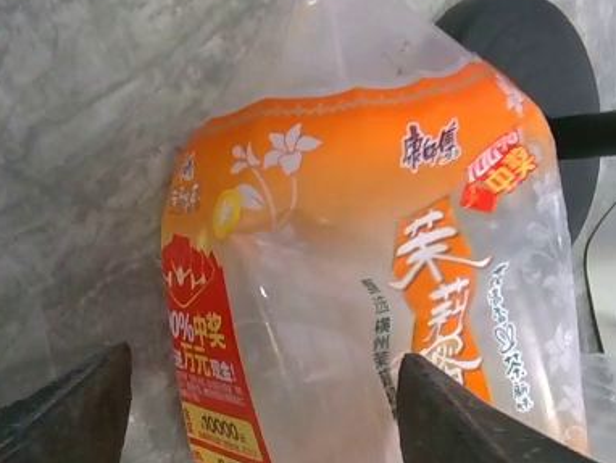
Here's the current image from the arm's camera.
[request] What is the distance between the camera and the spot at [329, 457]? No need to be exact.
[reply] About 134 millimetres.
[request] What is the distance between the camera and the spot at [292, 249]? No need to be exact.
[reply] About 131 millimetres.
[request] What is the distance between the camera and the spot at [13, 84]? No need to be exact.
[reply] About 147 millimetres.
